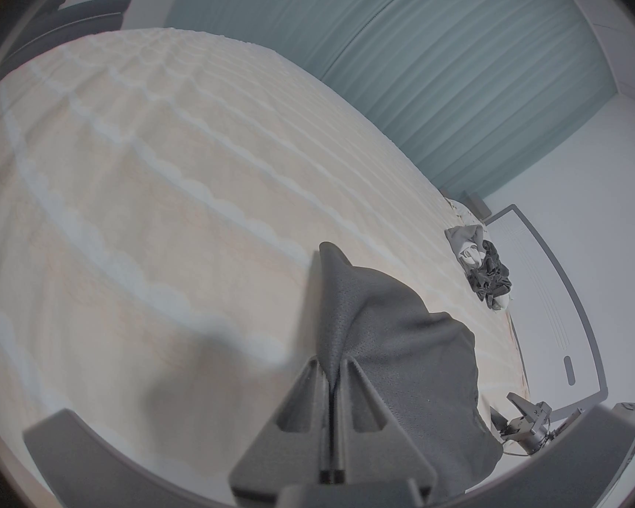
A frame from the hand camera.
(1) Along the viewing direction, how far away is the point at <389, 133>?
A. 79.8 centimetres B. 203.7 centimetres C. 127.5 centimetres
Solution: C
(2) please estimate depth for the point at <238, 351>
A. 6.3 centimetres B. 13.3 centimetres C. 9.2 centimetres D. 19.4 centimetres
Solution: C
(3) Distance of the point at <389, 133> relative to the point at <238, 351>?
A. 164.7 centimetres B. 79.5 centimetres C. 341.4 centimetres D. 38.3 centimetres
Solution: A
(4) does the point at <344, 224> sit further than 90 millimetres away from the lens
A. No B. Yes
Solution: B
